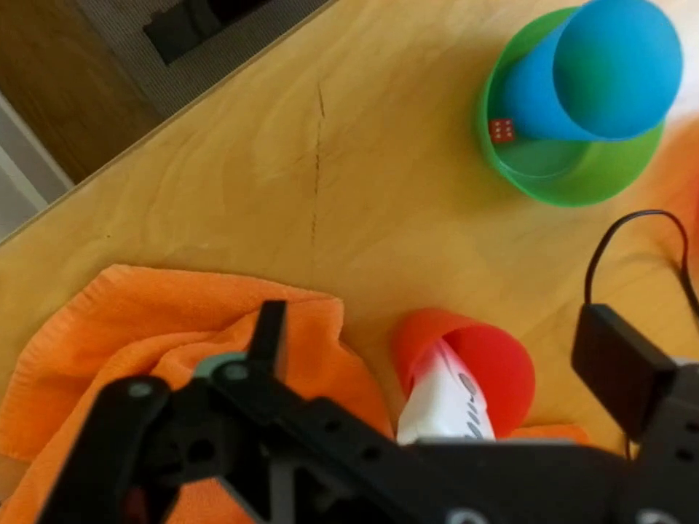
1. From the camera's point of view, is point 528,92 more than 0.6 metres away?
No
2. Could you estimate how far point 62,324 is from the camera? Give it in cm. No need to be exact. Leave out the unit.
34
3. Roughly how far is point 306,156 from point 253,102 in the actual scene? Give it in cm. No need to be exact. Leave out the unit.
5
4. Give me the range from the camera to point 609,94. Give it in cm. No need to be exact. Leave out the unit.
34
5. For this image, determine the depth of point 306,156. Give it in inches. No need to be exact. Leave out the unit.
14
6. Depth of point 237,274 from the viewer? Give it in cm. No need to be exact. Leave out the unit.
36
